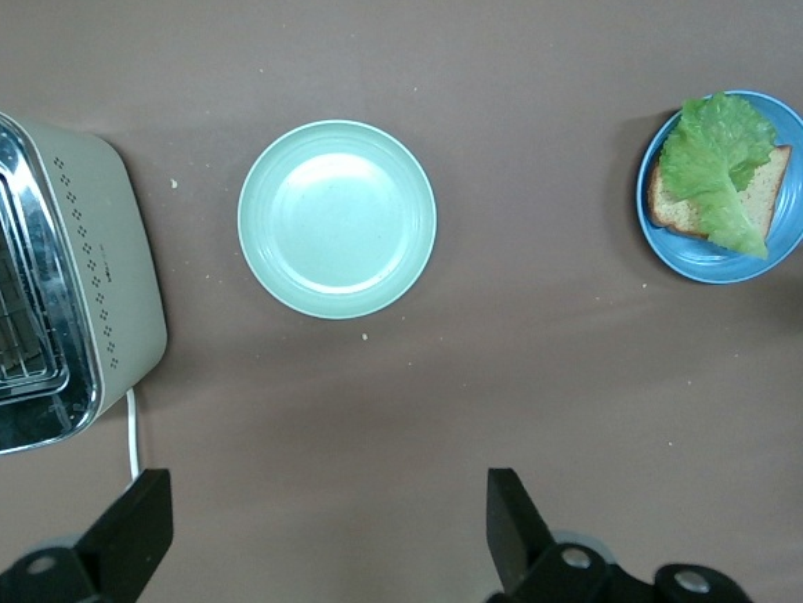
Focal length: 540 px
the toaster at pixel x=31, y=221 left or right of hand: Left.
measured fingertip distance to the plate at pixel x=337, y=216: 41.0 centimetres.
remaining stroke from fingertips to the toaster at pixel x=31, y=221: 21.2 centimetres.
